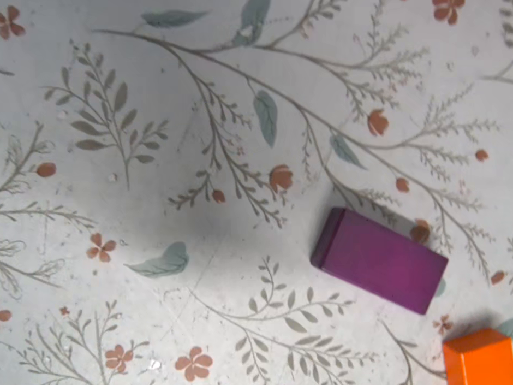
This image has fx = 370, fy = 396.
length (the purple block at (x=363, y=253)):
2.4 inches
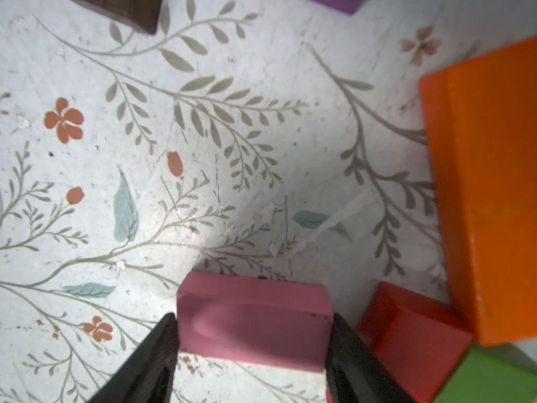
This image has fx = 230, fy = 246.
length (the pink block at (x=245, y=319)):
2.3 inches
